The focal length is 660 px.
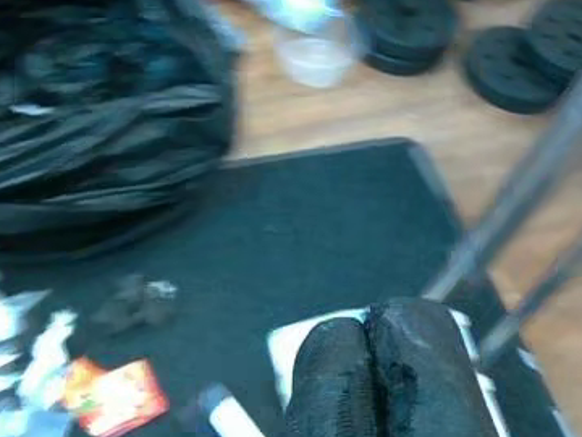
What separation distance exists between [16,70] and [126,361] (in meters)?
0.442

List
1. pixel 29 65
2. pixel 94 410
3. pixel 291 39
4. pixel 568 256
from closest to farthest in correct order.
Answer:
pixel 568 256
pixel 94 410
pixel 29 65
pixel 291 39

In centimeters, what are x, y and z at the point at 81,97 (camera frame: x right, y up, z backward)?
(-29.5, 17.0, -94.2)

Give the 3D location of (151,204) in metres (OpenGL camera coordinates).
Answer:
(-0.177, 0.017, -0.845)

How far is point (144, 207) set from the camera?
33.00 inches

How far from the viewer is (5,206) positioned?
725mm

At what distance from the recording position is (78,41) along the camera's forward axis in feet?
3.203

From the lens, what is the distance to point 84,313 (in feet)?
2.734

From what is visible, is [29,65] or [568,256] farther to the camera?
[29,65]

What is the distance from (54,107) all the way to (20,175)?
220mm

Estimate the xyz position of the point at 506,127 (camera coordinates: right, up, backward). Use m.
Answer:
(0.381, 0.161, -1.131)

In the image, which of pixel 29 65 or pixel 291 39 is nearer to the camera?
pixel 29 65

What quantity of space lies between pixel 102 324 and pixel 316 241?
12.08 inches

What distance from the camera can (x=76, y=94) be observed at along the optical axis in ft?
3.095

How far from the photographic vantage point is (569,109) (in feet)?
1.250

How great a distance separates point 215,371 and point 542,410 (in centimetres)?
42.2

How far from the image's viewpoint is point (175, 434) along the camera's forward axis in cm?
76.0

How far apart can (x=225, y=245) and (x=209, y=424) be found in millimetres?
267

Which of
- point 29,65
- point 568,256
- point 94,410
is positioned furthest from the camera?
point 29,65

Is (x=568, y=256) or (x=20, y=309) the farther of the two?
(x=20, y=309)

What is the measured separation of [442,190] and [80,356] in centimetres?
57.5

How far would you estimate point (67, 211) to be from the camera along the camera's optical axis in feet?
2.536

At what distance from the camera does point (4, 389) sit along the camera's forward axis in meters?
0.755
